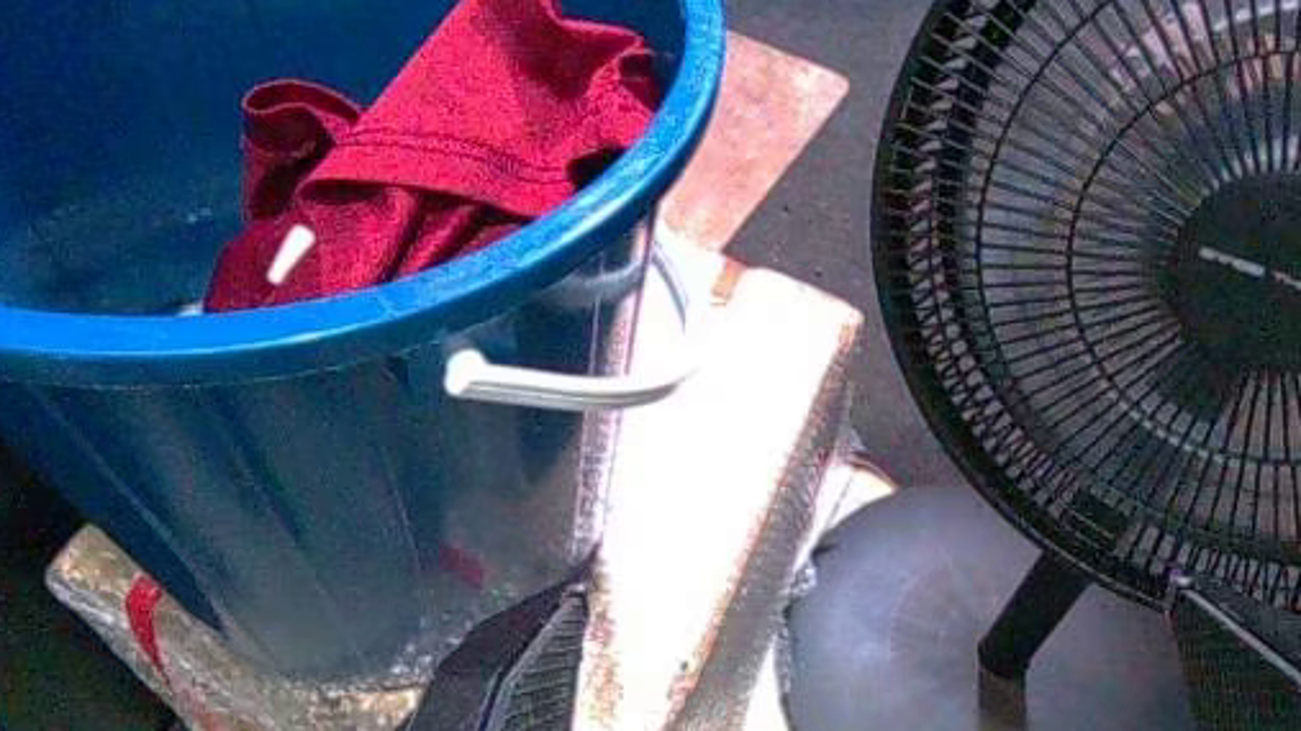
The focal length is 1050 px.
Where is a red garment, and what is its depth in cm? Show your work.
Pixel: (437, 129)
Edge pixels: (239, 233), (635, 33)
Size in the image = √((635 - 239)² + (233 - 33)²) = 444 px
Real size ≈ 17.1 cm
Depth = focal length × real size / size in the image = 1050 × 17.1 / 444 = 40.4 cm
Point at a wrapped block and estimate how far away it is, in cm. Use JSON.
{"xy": [704, 539], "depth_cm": 59.5}
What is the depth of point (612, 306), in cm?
36.1
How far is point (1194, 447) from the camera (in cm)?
45.3
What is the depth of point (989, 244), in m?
0.46
